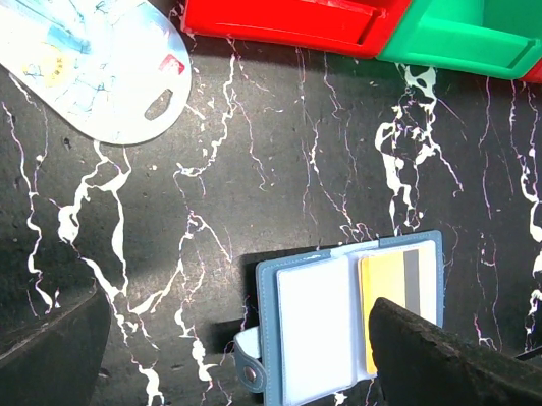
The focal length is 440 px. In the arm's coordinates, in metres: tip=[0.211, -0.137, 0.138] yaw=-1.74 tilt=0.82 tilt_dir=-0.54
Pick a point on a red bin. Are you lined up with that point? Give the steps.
Red bin: pixel (338, 25)
Going straight down, the gripper lands at: (162, 253)
Error right in the picture ≈ 0.092 m
Error up in the picture ≈ 0.129 m
Picture right, in the arm's axes = (cos(yaw), sin(yaw)) = (cos(-1.74), sin(-1.74)) = (-0.168, -0.986)
Picture up, in the arm's axes = (-sin(yaw), cos(yaw)) = (0.986, -0.168)
Move = error right × picture right + error up × picture up = 0.092 × (-0.168, -0.986) + 0.129 × (0.986, -0.168) = (0.112, -0.112) m
Goal = tip + move = (0.211, -0.137) + (0.112, -0.112) = (0.323, -0.249) m
Distance to move = √(0.112² + (-0.112)²) = 0.158 m
Lined up (within 0.02 m)? 0.158 ≥ 0.02, so no
